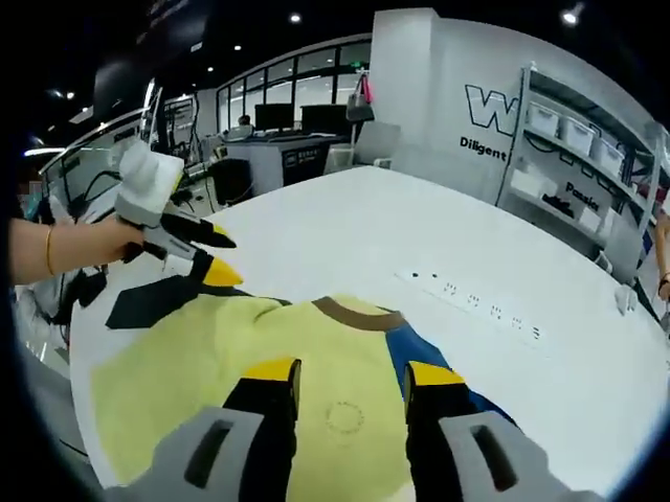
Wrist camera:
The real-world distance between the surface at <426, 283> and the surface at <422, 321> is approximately 7.6 cm.
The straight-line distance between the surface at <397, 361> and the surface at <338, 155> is 217.8 cm.
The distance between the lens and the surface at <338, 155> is 203.5 cm.
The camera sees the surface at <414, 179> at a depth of 81.7 cm.
